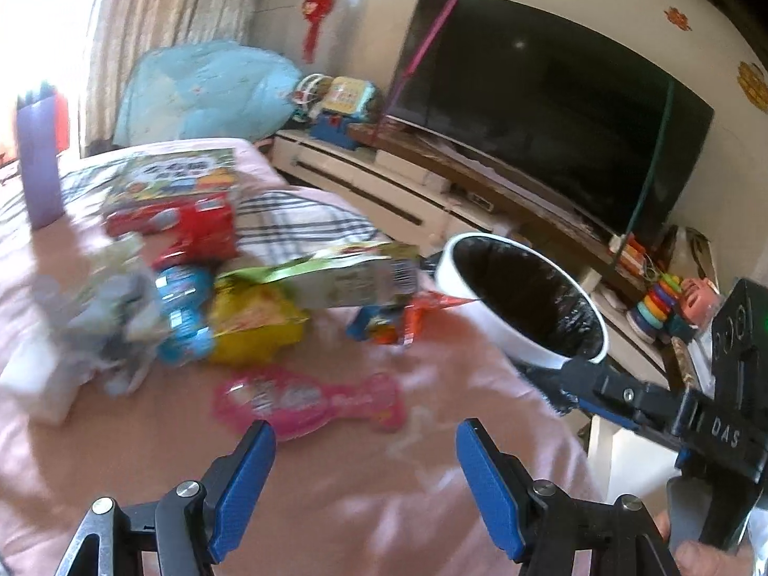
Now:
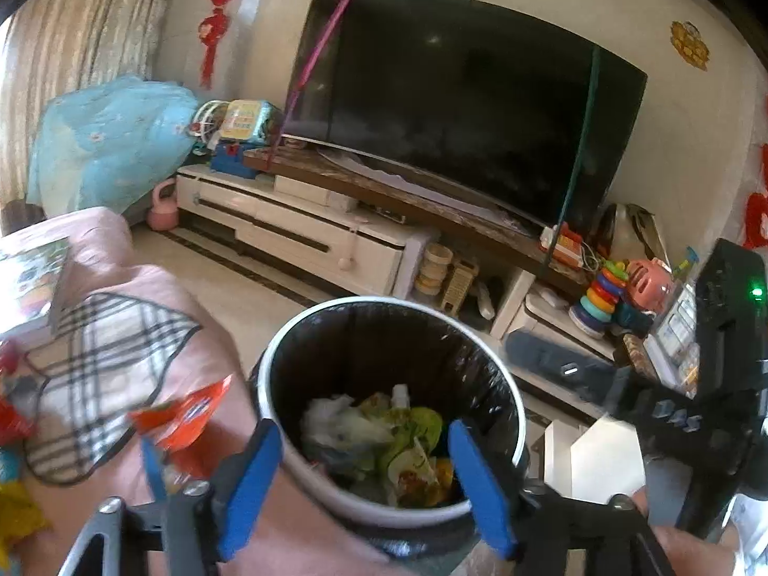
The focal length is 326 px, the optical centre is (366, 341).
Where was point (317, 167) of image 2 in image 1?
[418, 149]
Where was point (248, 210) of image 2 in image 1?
[347, 178]
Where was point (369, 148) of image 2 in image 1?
[463, 140]
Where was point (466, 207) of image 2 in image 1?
[548, 205]
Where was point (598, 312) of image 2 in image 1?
[652, 318]
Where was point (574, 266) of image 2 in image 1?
[636, 274]
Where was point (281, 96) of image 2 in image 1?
[384, 79]
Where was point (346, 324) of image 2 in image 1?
[484, 253]
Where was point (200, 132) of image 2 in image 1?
[302, 100]
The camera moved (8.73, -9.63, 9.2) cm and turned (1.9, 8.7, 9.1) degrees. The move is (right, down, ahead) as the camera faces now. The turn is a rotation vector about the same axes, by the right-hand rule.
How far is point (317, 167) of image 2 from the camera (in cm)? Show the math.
In image 1: (418, 149)
Lens distortion: too large to triangulate
Depth by eye ≈ 97.7 cm
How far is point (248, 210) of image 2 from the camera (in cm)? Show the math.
In image 1: (347, 178)
Lens distortion: too large to triangulate
Depth by eye ≈ 112.0 cm
